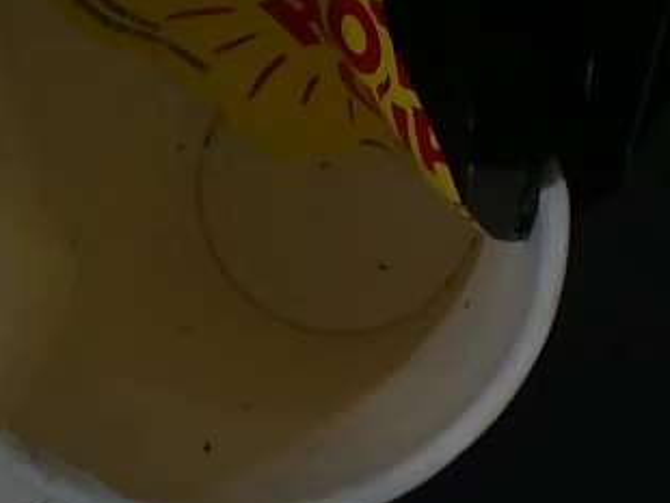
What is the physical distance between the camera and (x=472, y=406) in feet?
0.32

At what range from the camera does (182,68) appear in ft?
0.50

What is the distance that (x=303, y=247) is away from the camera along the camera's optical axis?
0.18 meters

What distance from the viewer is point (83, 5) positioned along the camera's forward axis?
0.438ft

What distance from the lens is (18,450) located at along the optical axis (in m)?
0.10

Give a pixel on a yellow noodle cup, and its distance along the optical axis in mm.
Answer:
[167,242], 174 mm

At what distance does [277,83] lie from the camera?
0.16m

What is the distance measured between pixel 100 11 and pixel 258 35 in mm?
24

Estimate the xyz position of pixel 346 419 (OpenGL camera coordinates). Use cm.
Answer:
(0.2, -2.7, -13.5)

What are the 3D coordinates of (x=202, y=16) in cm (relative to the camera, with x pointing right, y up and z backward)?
(-2.0, 3.6, -14.0)

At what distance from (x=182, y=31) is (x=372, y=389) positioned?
0.215ft

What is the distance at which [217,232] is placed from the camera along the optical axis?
182mm

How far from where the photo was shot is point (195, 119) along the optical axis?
0.18 m

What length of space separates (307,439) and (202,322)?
0.05 metres
